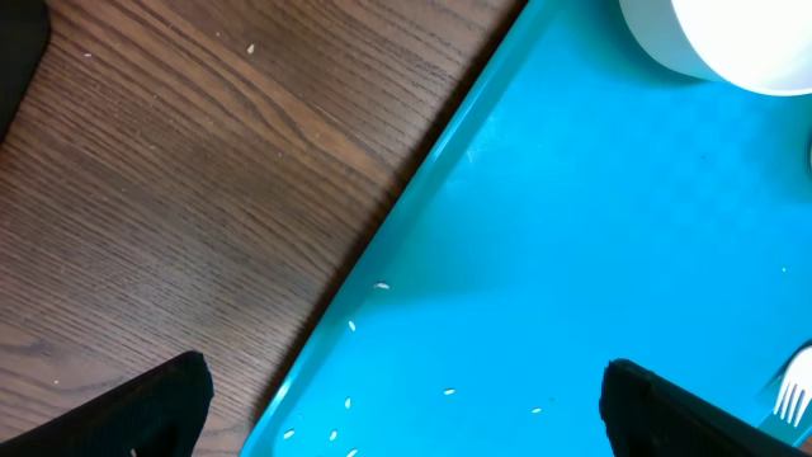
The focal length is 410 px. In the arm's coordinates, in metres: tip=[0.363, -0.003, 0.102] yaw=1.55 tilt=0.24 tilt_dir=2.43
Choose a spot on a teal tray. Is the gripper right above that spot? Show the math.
Teal tray: at (593, 239)
Going straight down, the gripper lands at: (370, 242)
Gap right in the image: about 0.114 m
Gap up in the image: about -0.003 m
Image right, in the arm's axes = (cos(yaw), sin(yaw)) = (cos(1.55), sin(1.55)) = (0.021, 1.000)
Image up, in the arm's axes = (-sin(yaw), cos(yaw)) = (-1.000, 0.021)
Move = gap right * image right + gap up * image up = 0.114 * (0.021, 1.000) + (-0.003) * (-1.000, 0.021) = (0.005, 0.114) m
New position = tip + move = (0.363, -0.003) + (0.005, 0.114) = (0.368, 0.111) m
Length of the move = sqrt(0.005^2 + 0.114^2) = 0.114 m
Lined up (within 0.02 m)? 0.114 >= 0.02, so no
